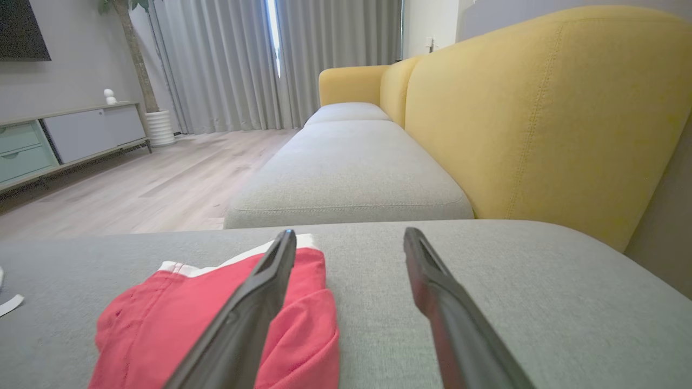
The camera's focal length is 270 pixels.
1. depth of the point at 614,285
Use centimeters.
26.7 cm
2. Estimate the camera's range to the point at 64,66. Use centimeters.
206.0 cm
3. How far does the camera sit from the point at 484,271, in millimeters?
287 mm
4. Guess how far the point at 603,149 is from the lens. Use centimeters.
43.9 cm
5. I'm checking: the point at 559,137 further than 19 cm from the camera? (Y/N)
Y
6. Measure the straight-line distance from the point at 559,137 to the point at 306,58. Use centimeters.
332.7 cm
